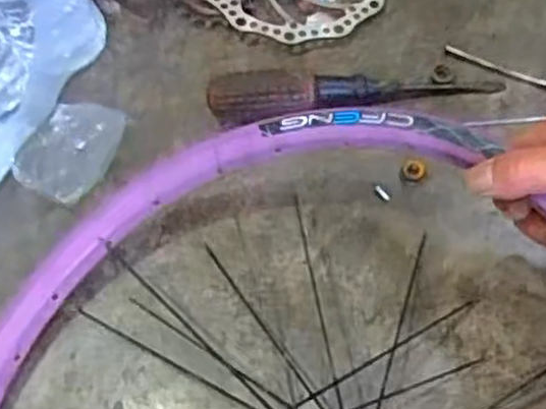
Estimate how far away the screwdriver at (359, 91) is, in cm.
54.7
